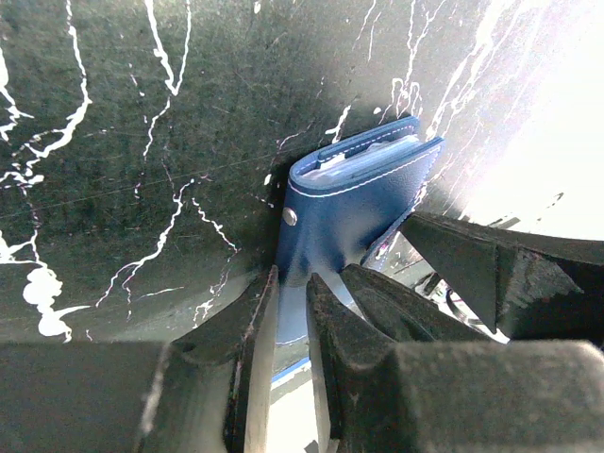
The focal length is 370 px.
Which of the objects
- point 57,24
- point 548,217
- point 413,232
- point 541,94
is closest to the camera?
point 57,24

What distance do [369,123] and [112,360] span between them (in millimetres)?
127

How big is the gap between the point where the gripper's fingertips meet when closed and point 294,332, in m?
0.053

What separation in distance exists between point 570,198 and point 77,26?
757 millimetres

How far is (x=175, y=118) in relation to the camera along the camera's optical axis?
88 millimetres

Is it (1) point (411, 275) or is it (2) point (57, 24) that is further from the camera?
(1) point (411, 275)

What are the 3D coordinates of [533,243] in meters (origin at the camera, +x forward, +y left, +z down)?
(0.148, -0.096, 0.006)

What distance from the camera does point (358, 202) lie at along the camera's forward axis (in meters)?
0.136

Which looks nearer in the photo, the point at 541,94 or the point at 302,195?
the point at 302,195

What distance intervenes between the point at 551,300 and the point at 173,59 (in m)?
0.161

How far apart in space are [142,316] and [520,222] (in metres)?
0.560

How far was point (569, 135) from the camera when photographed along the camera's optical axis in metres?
0.387

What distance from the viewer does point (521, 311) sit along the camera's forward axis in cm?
16.2

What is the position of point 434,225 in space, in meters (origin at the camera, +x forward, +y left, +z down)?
(0.172, -0.065, -0.002)

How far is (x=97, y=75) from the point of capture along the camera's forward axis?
0.234 feet

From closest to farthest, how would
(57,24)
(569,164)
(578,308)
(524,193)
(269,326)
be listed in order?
1. (57,24)
2. (269,326)
3. (578,308)
4. (524,193)
5. (569,164)

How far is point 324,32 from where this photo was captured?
9.9 cm

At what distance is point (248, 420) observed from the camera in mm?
70

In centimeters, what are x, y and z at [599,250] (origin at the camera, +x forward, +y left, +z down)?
(13.6, -11.3, 0.8)

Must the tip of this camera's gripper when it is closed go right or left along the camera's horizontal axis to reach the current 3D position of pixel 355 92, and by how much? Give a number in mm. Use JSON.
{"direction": "right", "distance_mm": 22}

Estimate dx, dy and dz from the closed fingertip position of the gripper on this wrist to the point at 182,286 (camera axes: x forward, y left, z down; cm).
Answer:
(-1.8, 3.8, 0.2)

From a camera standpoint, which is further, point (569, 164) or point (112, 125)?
point (569, 164)

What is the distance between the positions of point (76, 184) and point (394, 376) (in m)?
0.079

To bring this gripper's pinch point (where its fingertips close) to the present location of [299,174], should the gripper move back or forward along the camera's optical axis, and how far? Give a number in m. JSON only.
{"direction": "back", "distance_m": 0.027}

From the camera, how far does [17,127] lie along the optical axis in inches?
2.69

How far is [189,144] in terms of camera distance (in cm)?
9.5

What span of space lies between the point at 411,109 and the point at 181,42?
10.4 cm
